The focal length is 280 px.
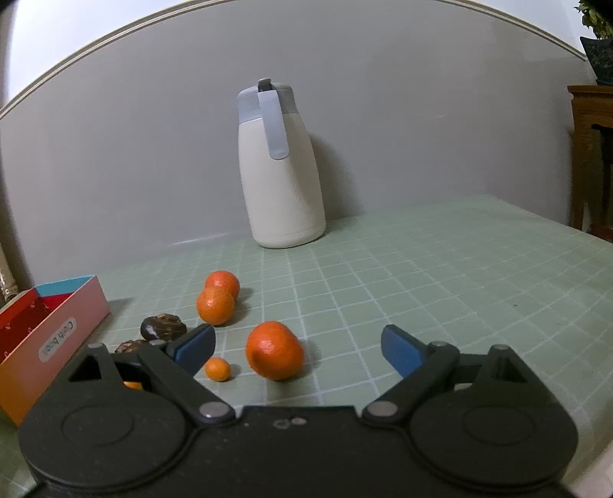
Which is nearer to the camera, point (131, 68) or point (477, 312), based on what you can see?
point (477, 312)

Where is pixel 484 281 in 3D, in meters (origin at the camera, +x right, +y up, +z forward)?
(0.202, -0.023, 0.266)

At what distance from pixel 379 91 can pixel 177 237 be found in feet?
1.786

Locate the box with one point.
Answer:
(54, 337)

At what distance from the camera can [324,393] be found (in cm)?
18.3

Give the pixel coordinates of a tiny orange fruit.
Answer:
[217, 369]

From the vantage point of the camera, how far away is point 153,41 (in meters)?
0.432

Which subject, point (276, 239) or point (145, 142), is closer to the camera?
point (276, 239)

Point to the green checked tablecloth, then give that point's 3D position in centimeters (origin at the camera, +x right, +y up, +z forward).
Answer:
[441, 268], at (17.2, -0.9, 31.7)

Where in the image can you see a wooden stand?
[590, 153]

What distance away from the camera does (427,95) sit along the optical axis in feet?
1.723

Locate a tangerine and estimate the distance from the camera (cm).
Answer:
[274, 349], 18.7 cm

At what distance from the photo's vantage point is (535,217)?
0.415 metres

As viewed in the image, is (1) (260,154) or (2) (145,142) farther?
(2) (145,142)

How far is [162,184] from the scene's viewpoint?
54.9 centimetres

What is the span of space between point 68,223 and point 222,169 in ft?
1.452

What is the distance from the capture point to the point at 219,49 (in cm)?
46.1

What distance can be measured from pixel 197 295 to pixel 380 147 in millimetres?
468

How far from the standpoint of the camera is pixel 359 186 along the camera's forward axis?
587mm

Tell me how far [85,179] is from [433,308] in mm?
734

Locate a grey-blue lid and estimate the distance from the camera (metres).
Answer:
[249,107], 0.405 metres

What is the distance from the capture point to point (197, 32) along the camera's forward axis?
1.442 ft

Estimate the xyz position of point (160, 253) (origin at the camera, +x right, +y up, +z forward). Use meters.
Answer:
(-0.316, 0.017, 0.598)
